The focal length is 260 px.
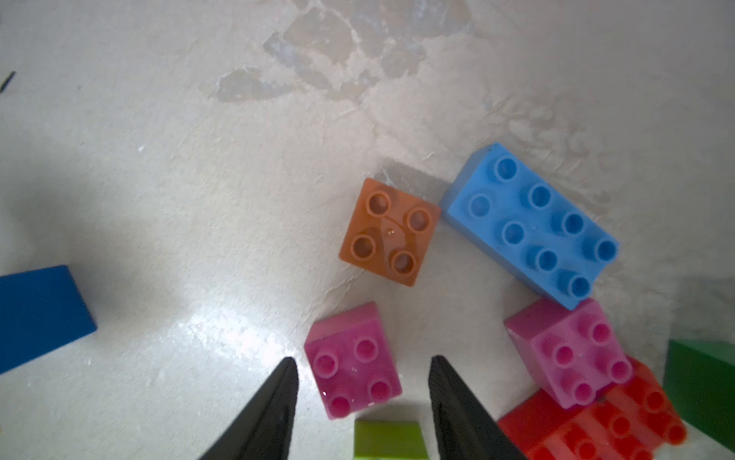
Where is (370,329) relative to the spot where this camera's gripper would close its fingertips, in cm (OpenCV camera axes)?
(0.2, -1.3, 0.7)

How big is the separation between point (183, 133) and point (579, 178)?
0.603ft

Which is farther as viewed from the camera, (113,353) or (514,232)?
(113,353)

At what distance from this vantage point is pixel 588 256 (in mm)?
100

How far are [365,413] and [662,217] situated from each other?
0.547ft

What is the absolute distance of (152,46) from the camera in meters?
0.114

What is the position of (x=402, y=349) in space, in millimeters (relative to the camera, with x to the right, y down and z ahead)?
(19, 54, 124)

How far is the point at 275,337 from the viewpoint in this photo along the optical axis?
0.403 feet

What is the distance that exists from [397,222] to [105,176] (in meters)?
0.133

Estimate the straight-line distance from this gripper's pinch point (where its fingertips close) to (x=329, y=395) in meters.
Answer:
0.018

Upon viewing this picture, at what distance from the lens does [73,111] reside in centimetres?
11.5

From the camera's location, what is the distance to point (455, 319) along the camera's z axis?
123 mm

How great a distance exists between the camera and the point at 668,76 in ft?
0.393

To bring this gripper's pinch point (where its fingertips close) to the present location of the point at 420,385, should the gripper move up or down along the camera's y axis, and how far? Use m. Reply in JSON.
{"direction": "down", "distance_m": 0.020}

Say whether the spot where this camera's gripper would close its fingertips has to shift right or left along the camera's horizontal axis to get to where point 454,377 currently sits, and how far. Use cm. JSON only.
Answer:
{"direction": "right", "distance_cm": 2.8}

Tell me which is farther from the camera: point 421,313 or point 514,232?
point 421,313

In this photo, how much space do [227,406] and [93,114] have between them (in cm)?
13.9

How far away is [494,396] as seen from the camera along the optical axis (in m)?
0.125

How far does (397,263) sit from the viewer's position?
0.103 metres

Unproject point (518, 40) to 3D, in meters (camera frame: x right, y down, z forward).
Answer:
(0.071, -0.080, 0.118)

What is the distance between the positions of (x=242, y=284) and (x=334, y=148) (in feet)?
0.239

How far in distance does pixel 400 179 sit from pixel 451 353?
0.081 metres

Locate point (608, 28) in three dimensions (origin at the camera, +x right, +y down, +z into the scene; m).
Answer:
(0.112, -0.085, 0.118)

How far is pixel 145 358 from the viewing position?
0.399 ft
